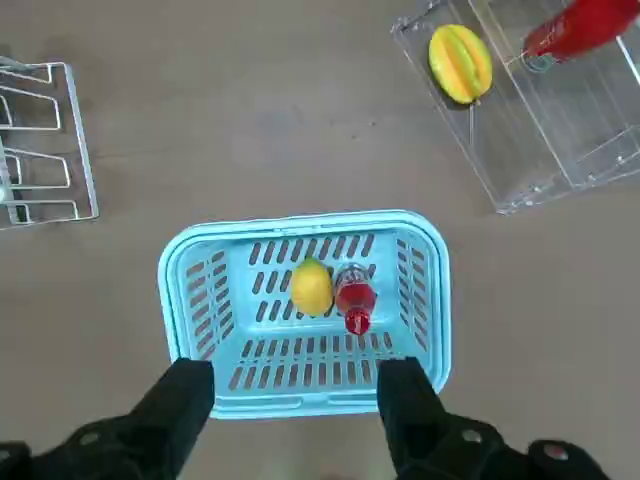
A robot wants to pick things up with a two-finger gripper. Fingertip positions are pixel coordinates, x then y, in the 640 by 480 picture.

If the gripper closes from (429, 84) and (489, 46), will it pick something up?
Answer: Yes

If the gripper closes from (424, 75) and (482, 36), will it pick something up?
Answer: Yes

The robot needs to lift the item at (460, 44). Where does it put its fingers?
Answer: [[430, 85], [487, 43]]

